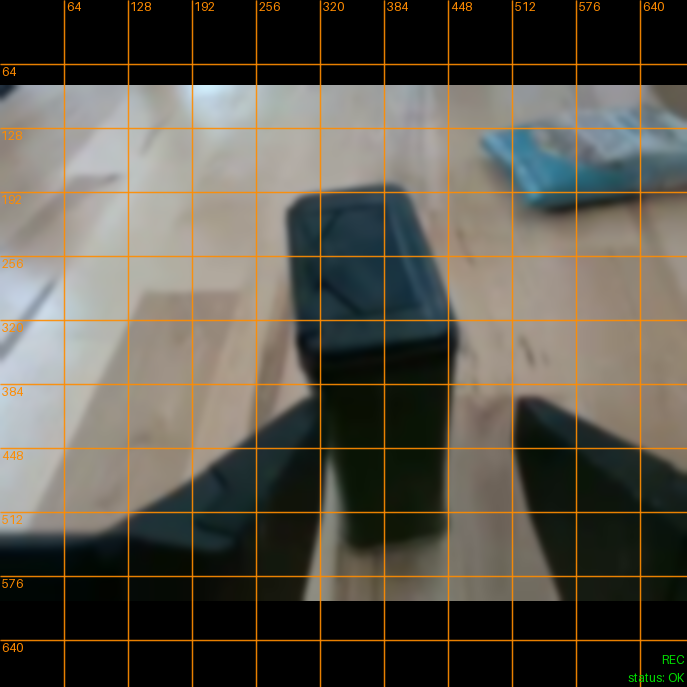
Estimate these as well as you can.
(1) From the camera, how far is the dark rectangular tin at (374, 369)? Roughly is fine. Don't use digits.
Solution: One hundred four millimetres.
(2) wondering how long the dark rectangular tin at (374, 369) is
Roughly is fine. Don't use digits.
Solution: Ninety-six millimetres.
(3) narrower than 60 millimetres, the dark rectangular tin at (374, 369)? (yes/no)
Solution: Yes.
